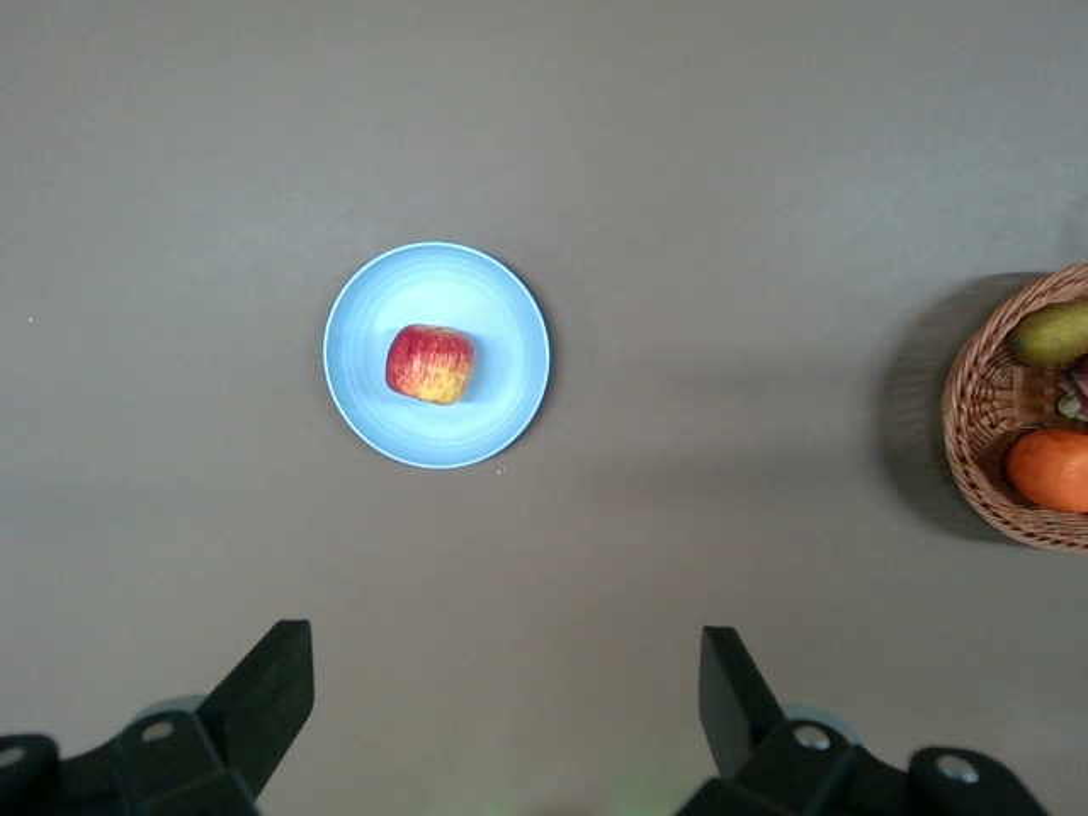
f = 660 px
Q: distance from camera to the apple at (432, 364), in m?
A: 0.529 m
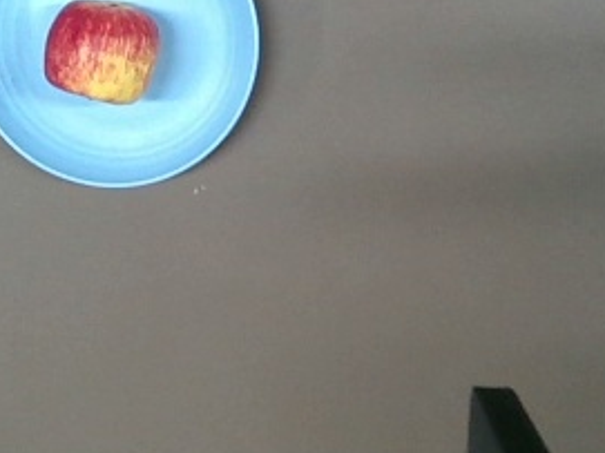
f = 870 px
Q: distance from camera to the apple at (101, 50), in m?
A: 0.529 m
